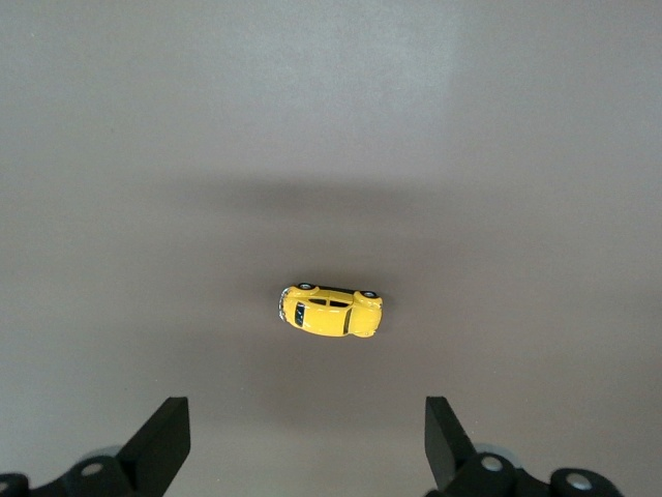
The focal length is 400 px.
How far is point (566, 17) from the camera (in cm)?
35.4
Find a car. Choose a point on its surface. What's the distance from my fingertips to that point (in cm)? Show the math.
Where the fingertips would meet: at (309, 404), depth ≈ 16.4 cm
Car: at (329, 312), depth ≈ 40.6 cm
Forward = object depth - fingertip depth = 40.6 - 16.4 = 24.2 cm
Right of the fingertips ≈ 0.6 cm
Down from the fingertips ≈ -0.2 cm
Total distance = sqrt(forward^2 + right^2 + down^2) = sqrt(24.2^2 + 0.6^2 + (-0.2)^2) = 24.2 cm
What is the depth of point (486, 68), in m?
0.368
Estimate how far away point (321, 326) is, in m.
0.411
